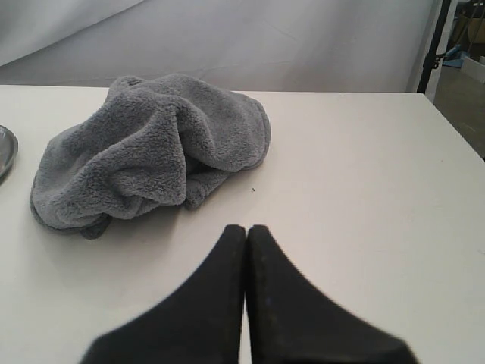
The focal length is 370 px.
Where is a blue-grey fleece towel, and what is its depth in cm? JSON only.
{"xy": [151, 149], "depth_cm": 32.4}
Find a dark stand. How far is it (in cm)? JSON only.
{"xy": [436, 45], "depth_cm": 108.8}
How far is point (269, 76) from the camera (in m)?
1.216
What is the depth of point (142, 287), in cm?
32.5
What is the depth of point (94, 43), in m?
1.138
